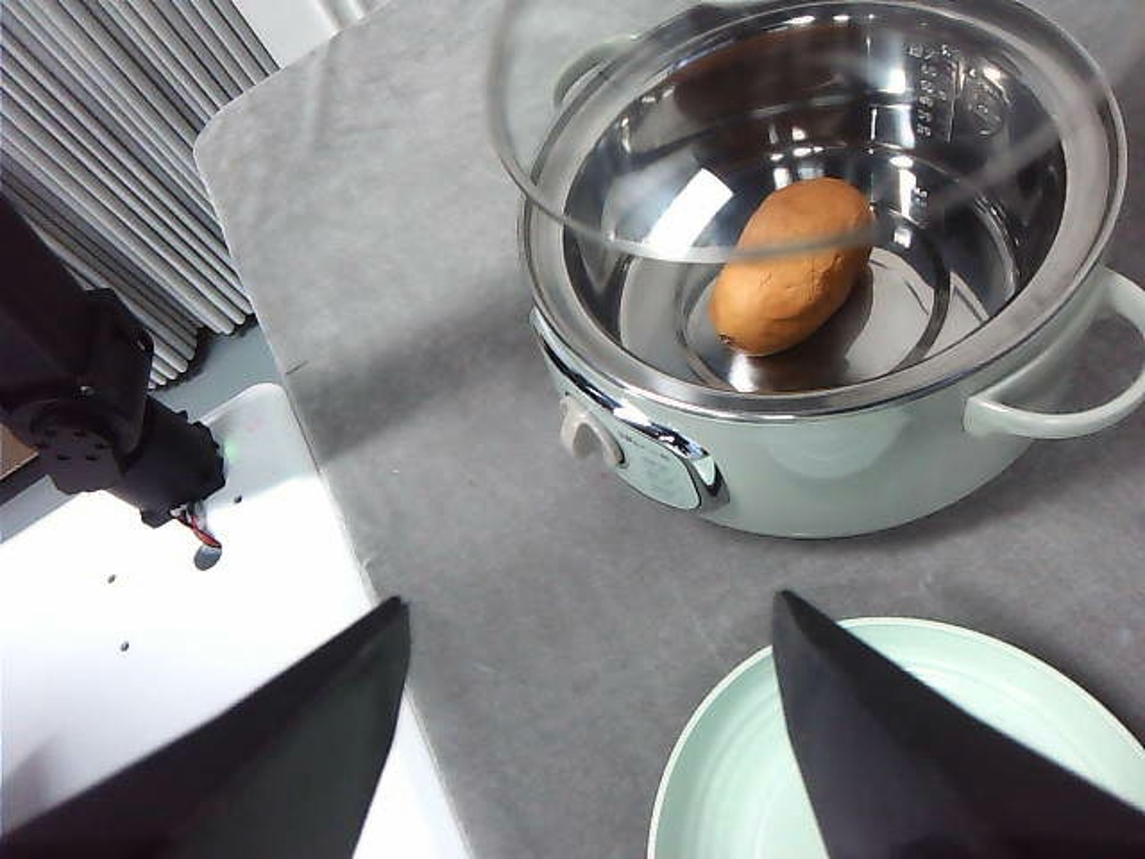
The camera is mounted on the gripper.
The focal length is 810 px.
Question: The length of the potato at [788, 267] is what?
Answer: 3.5 inches

Question: How far from the camera would you say the potato at [788, 267] is?
Answer: 14.0 inches

Question: open gripper how much for the potato at [788, 267]?
Answer: 2.2 inches

